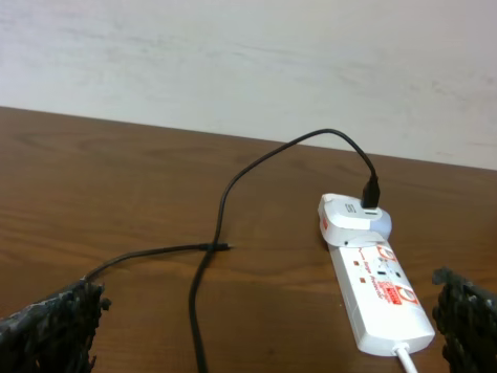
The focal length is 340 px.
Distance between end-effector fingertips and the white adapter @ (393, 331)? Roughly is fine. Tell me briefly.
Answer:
It measures 8 in.
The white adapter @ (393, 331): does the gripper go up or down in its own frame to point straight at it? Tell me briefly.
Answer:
The gripper should go down.
